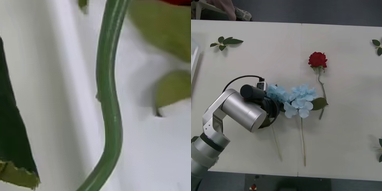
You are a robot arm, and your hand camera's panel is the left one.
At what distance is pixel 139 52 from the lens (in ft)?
1.05

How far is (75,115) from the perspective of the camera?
0.33 metres

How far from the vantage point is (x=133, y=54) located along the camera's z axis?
1.053 ft

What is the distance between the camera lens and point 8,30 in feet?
1.02

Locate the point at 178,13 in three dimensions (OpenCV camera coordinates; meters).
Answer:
(0.063, -0.063, 0.294)

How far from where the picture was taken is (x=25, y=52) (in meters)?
0.31

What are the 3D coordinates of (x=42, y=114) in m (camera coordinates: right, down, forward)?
(-0.046, 0.016, 0.322)

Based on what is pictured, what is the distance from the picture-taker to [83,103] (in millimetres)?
288

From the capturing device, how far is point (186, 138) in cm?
33.6

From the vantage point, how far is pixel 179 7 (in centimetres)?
29.2

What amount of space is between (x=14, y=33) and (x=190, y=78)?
0.488 ft

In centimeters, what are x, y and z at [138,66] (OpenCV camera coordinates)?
(3.6, -2.5, 32.4)

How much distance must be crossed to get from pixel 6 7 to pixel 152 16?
120 millimetres
